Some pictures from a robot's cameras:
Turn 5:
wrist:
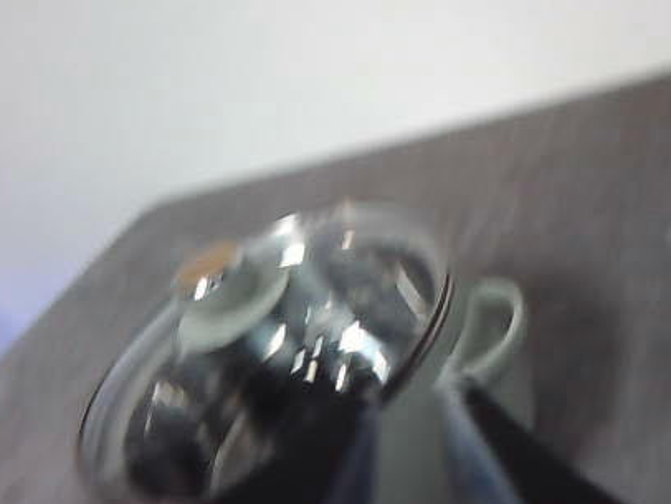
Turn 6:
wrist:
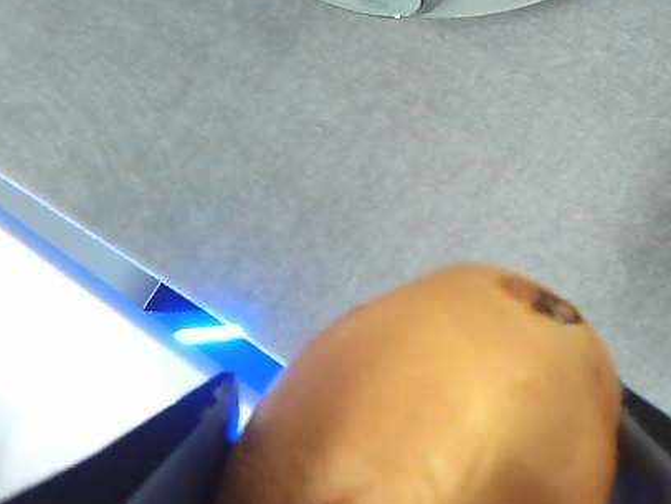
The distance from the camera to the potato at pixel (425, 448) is 9.2 cm.
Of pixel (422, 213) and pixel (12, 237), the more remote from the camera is pixel (12, 237).
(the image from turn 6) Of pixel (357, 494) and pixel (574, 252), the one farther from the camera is pixel (574, 252).
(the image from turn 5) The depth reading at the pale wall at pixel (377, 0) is 79.1 cm.
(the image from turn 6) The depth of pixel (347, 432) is 9.6 cm.
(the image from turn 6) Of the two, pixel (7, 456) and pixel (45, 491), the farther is pixel (7, 456).
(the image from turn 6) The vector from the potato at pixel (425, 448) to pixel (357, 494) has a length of 1.0 cm.
